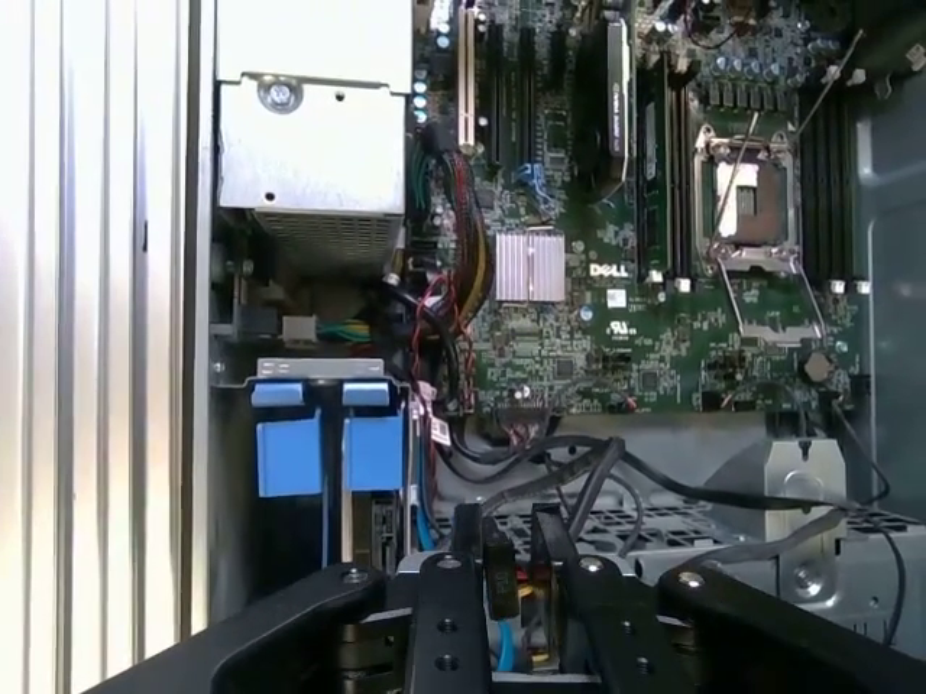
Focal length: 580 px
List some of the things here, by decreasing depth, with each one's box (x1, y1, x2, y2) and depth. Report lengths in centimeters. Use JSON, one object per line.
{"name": "black RAM slot", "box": [800, 90, 855, 288], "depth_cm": 40.0}
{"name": "CPU socket", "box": [693, 123, 825, 346], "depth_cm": 38.9}
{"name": "black RAM slot", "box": [667, 78, 694, 278], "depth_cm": 37.6}
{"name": "green motherboard", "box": [460, 0, 867, 414], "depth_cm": 37.0}
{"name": "black RAM slot", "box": [517, 27, 537, 165], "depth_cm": 36.3}
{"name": "black RAM slot", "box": [479, 23, 509, 168], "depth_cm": 35.7}
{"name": "silver heatsink", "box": [495, 227, 566, 302], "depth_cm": 35.2}
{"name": "black cable", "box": [864, 513, 907, 646], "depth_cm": 30.2}
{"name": "black cable", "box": [622, 451, 859, 510], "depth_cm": 29.7}
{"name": "black cable", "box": [381, 282, 462, 406], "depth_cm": 27.4}
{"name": "blue drive bracket", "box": [341, 382, 405, 492], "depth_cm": 20.4}
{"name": "blue drive bracket", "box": [252, 382, 323, 497], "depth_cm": 19.9}
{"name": "silver heatsink", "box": [217, 0, 412, 276], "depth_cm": 19.6}

